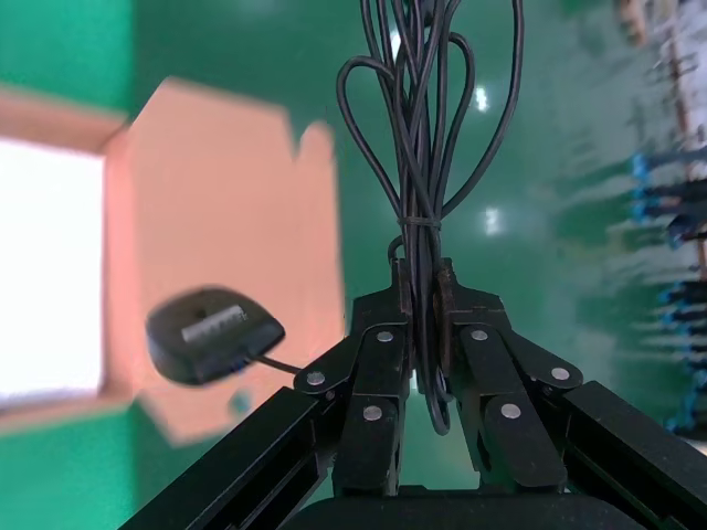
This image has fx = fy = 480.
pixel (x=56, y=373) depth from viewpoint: 412 mm
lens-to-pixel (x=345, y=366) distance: 107 mm
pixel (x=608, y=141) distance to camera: 2752 mm
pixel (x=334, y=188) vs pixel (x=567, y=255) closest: pixel (x=334, y=188)
